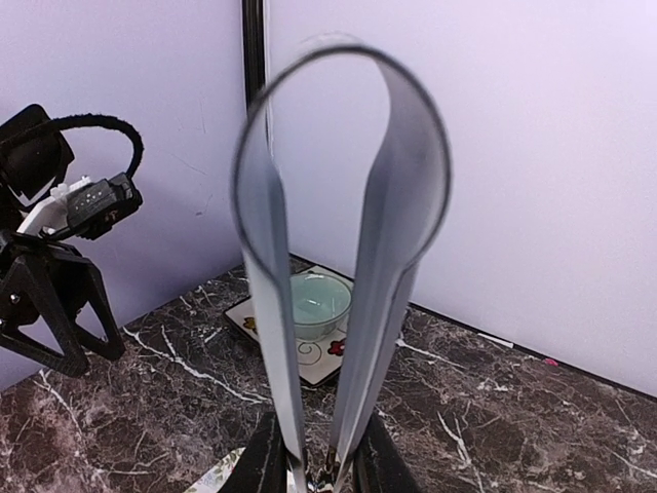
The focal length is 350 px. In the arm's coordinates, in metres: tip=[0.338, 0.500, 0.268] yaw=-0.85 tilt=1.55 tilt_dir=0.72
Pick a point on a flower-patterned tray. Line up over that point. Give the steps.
Flower-patterned tray: at (320, 358)
Spot straight below the gripper: below the image
Offset right in the image: about 0.004 m
Offset up in the image: about 0.274 m
Image right, in the arm's axes = (cos(yaw), sin(yaw)) = (cos(-0.85), sin(-0.85)) = (0.660, -0.751)
Image up, in the arm's axes = (-sin(yaw), cos(yaw)) = (0.751, 0.660)
Move = offset right * image right + offset up * image up = 0.004 * (0.660, -0.751) + 0.274 * (0.751, 0.660) = (0.208, 0.178) m
Target = tip + move = (0.338, 0.500) + (0.208, 0.178) = (0.546, 0.678) m
Length of the move = sqrt(0.208^2 + 0.178^2) = 0.274 m
Lined up to begin with (within 0.02 m)? 0.274 >= 0.02, so no
